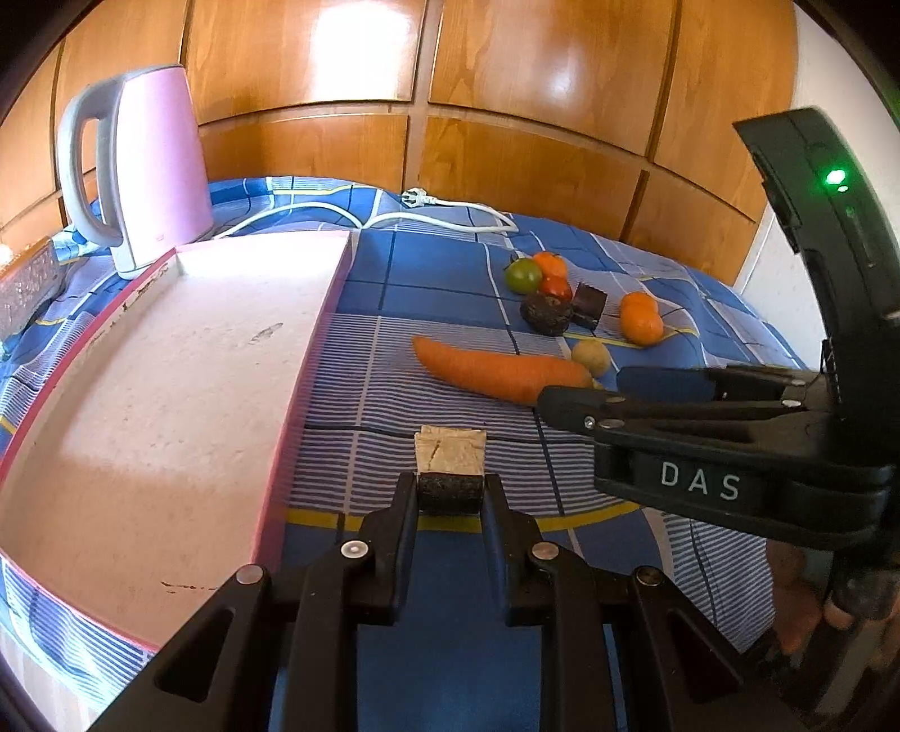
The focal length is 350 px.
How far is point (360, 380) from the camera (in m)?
0.185
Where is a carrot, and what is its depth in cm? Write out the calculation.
Pixel: (498, 372)
Endpoints: (497, 398), (504, 353)
Size in the image = √((504 - 497)² + (398 - 353)²) = 46 px
Actual size ≈ 2.5 cm
Depth = focal length × actual size / size in the image = 350 × 2.5 / 46 = 19.0 cm
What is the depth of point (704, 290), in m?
0.447
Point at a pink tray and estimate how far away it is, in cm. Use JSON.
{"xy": [158, 383], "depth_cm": 15.4}
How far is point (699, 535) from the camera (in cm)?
13.4
